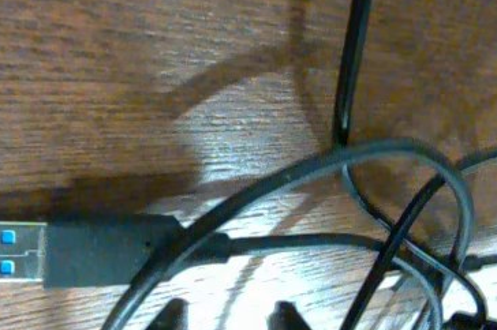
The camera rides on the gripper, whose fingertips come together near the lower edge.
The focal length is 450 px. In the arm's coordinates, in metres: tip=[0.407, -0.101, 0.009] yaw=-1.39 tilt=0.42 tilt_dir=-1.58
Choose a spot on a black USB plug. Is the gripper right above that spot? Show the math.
Black USB plug: at (71, 252)
Spot straight below the gripper: (205, 269)
Gap right in the picture ≈ -0.029 m
Gap up in the picture ≈ 0.018 m
Picture right, in the arm's axes = (cos(yaw), sin(yaw)) = (cos(-1.39), sin(-1.39)) = (0.180, -0.984)
Picture up, in the arm's axes = (-sin(yaw), cos(yaw)) = (0.984, 0.180)
Move = gap right * picture right + gap up * picture up = -0.029 * (0.180, -0.984) + 0.018 * (0.984, 0.180) = (0.012, 0.032) m
Goal = tip + move = (0.407, -0.101) + (0.012, 0.032) = (0.419, -0.069) m
Length of the move = sqrt(0.012^2 + 0.032^2) = 0.034 m
Lined up (within 0.02 m)? 0.034 >= 0.02, so no
